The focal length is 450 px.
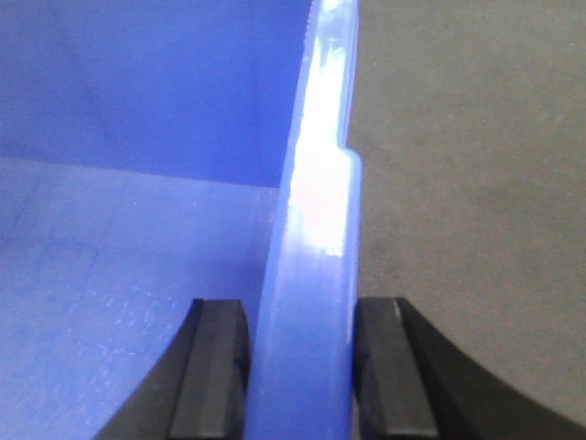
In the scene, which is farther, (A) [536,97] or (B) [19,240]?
(A) [536,97]

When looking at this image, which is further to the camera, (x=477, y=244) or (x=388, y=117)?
(x=388, y=117)

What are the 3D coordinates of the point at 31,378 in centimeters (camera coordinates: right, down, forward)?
(-14.9, 10.1, 26.5)

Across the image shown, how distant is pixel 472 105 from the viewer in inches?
21.28

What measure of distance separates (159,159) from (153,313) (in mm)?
107

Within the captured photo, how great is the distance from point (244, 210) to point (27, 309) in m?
0.150

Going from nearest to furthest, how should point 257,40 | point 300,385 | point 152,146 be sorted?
1. point 300,385
2. point 257,40
3. point 152,146

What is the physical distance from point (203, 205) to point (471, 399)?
270 mm

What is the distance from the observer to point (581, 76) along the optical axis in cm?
56.2

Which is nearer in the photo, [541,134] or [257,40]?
[257,40]

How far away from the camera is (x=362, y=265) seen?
429mm

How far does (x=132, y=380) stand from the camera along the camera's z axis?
0.263 meters

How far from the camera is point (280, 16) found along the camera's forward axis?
0.710 ft

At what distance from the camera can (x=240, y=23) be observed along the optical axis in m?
0.224

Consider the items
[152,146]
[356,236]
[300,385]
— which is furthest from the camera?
[152,146]

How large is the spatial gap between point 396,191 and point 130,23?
32.1cm

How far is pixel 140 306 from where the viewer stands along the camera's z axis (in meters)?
0.286

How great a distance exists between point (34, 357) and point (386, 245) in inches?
11.95

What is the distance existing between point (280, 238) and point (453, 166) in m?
0.417

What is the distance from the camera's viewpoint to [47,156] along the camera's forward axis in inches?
13.19

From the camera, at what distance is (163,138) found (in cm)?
30.2

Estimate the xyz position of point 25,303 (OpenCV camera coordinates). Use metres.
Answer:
(-0.166, 0.063, 0.288)

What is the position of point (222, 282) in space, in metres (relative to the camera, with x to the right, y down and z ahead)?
(-0.044, 0.051, 0.296)
